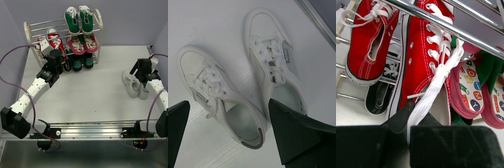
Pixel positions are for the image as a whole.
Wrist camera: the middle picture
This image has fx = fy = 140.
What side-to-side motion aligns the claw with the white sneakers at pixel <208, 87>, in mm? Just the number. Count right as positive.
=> -37
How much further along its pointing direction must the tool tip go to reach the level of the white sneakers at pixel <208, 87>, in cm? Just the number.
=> 6.7
